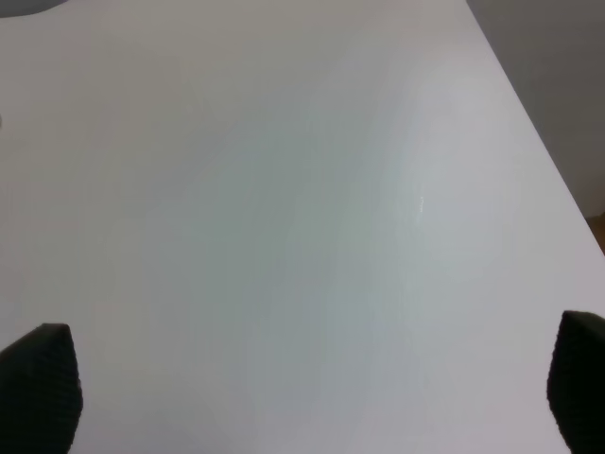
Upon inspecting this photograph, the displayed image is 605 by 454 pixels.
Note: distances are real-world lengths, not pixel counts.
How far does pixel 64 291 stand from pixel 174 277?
2.80 inches

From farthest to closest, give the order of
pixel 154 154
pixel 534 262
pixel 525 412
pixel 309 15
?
1. pixel 309 15
2. pixel 154 154
3. pixel 534 262
4. pixel 525 412

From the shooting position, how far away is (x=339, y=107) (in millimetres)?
490

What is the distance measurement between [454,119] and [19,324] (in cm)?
36.0

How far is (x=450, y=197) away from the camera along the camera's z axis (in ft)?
1.394

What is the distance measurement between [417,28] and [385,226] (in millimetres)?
253

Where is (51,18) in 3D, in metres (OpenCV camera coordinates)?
(-0.252, -0.215, 0.582)

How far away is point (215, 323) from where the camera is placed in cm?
36.1

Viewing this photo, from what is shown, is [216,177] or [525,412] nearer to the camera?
[525,412]

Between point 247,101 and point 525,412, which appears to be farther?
point 247,101

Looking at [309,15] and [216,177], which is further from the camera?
[309,15]

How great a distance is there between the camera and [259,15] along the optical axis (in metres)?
0.580

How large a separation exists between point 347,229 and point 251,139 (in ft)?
0.393

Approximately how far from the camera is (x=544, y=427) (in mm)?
319

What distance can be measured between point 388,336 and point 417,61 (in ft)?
0.944

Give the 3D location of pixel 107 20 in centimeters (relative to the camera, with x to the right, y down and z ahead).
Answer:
(-19.4, -21.1, 57.8)

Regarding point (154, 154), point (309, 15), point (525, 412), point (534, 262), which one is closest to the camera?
point (525, 412)

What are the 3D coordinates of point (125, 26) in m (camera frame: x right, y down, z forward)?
(-0.174, -0.202, 0.570)

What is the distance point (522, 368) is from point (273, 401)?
0.486 ft

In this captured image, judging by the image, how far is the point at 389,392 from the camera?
33.2 cm

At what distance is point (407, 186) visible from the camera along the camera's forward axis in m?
0.432

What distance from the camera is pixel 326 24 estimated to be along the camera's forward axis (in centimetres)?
56.8

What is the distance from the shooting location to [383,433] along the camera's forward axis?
0.318 metres
